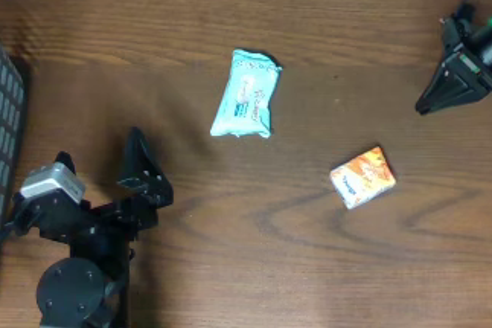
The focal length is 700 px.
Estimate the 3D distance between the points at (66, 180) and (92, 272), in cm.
19.5
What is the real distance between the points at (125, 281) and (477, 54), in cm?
43.9
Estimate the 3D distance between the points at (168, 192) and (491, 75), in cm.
37.0
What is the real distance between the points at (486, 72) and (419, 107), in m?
0.094
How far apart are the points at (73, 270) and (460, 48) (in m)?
0.445
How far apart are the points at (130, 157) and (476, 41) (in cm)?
39.1
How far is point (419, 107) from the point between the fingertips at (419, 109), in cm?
0.9
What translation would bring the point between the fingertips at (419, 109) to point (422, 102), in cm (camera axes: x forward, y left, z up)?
-1.0, -0.2, 0.7
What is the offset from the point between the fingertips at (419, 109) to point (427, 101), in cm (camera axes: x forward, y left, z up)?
-1.9, -0.6, 0.9
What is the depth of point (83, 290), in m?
0.583
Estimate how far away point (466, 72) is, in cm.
76.3
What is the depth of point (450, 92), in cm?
78.6
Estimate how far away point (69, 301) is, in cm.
57.9
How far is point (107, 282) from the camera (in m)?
0.599
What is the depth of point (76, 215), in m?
0.681
